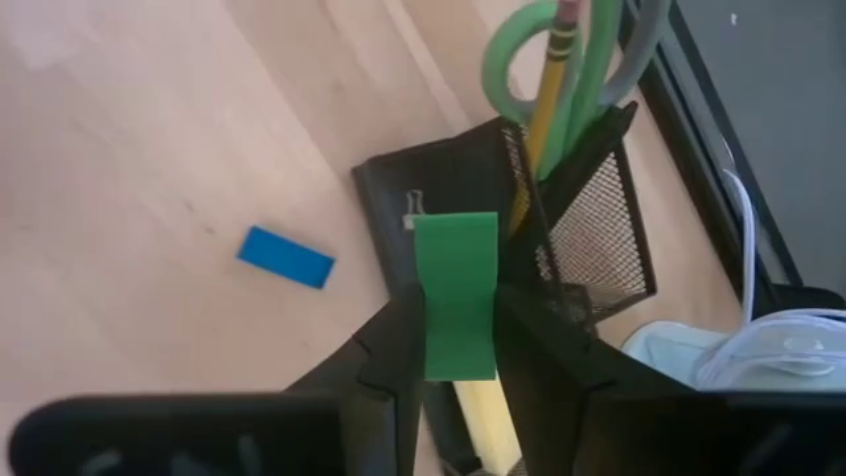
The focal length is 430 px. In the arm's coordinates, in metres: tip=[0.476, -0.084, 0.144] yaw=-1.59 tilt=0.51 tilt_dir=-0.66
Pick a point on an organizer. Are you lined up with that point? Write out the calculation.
Organizer: pixel (580, 245)
Going straight down, the gripper lands at: (464, 309)
Gap right in the image ~ 0.095 m
Gap up in the image ~ 0.019 m
Image right, in the arm's axes = (cos(yaw), sin(yaw)) = (cos(-1.59), sin(-1.59)) = (-0.019, -1.000)
Image up, in the arm's axes = (-sin(yaw), cos(yaw)) = (1.000, -0.019)
Move = gap right * image right + gap up * image up = 0.095 * (-0.019, -1.000) + 0.019 * (1.000, -0.019) = (0.017, -0.095) m
New position = tip + move = (0.476, -0.084) + (0.017, -0.095) = (0.493, -0.179) m
Length of the move = sqrt(0.017**2 + (-0.095)**2) = 0.097 m
Lined up (within 0.02 m)? 0.097 >= 0.02, so no
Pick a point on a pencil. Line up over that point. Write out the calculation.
Pencil: pixel (549, 79)
Going straight down, the gripper lands at: (464, 309)
Gap right in the image ~ 0.044 m
Gap up in the image ~ 0.076 m
Image right, in the arm's axes = (cos(yaw), sin(yaw)) = (cos(-1.59), sin(-1.59)) = (-0.019, -1.000)
Image up, in the arm's axes = (-sin(yaw), cos(yaw)) = (1.000, -0.019)
Move = gap right * image right + gap up * image up = 0.044 * (-0.019, -1.000) + 0.076 * (1.000, -0.019) = (0.075, -0.045) m
New position = tip + move = (0.476, -0.084) + (0.075, -0.045) = (0.551, -0.129) m
Length of the move = sqrt(0.075**2 + (-0.045)**2) = 0.087 m
Lined up before the move (within 0.02 m)? 0.087 >= 0.02, so no
